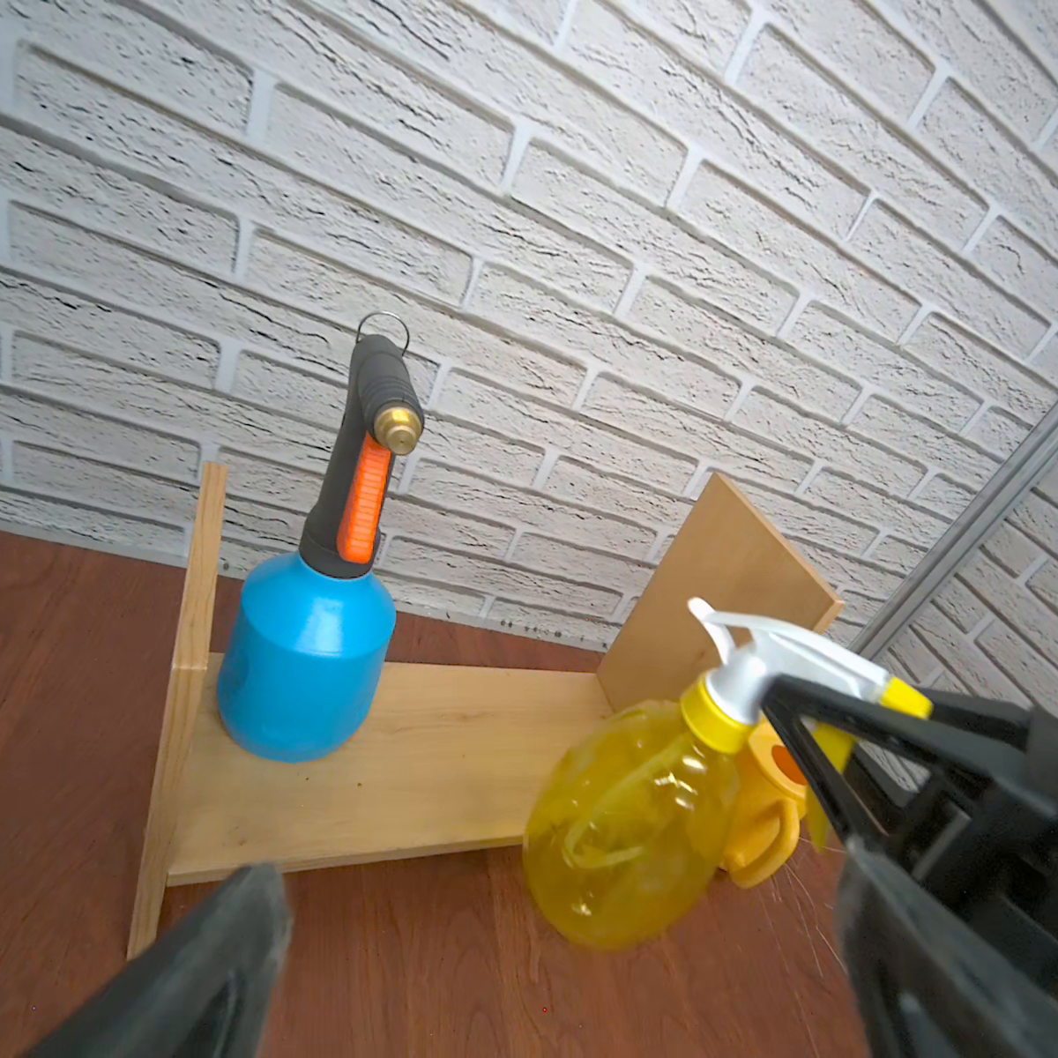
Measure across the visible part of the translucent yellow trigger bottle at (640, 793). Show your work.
Actual span ≈ 16.5 cm
Endpoints: (529, 884), (829, 641)
Span in pixels = sqrt((829 - 529)^2 + (884 - 641)^2) = 386 px
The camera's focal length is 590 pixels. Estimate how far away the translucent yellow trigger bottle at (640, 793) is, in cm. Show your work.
Depth = focal length * actual span / span in pixels = 590 * 16.5 / 386 = 25.2 cm
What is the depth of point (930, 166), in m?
0.55
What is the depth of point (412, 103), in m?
0.43
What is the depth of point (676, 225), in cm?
52.5
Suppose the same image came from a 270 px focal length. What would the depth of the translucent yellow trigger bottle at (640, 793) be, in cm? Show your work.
Depth = focal length * actual span / span in pixels = 270 * 16.5 / 386 = 11.5 cm
